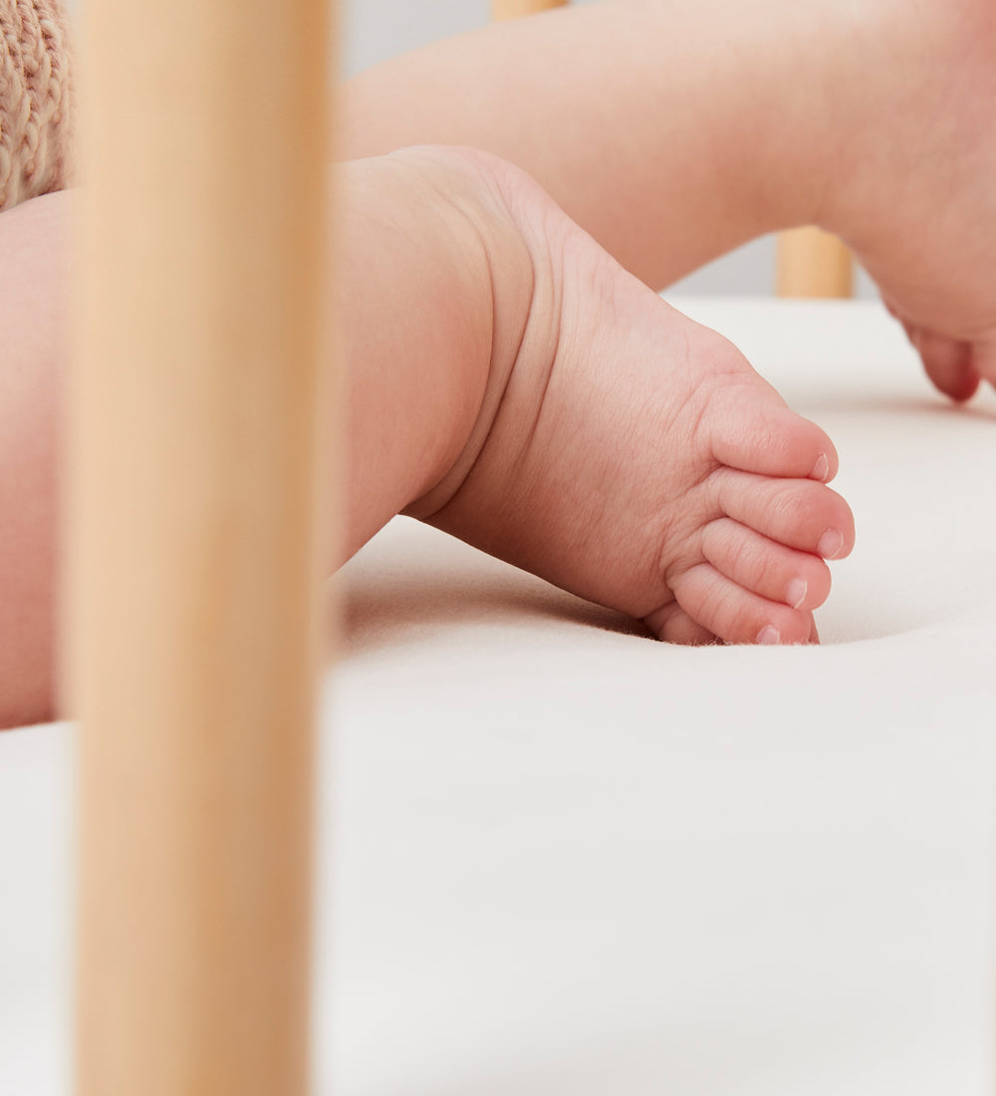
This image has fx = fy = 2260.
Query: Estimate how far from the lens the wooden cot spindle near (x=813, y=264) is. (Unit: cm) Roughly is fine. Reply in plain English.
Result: The depth of the wooden cot spindle near (x=813, y=264) is 65cm.
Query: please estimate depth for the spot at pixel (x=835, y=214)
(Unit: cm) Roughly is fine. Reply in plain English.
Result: The camera sees the spot at pixel (x=835, y=214) at a depth of 41cm.
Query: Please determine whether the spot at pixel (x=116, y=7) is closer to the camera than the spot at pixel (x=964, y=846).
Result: Yes
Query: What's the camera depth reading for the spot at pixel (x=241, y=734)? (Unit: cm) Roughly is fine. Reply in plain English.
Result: In this image, the depth of the spot at pixel (x=241, y=734) is roughly 19cm.
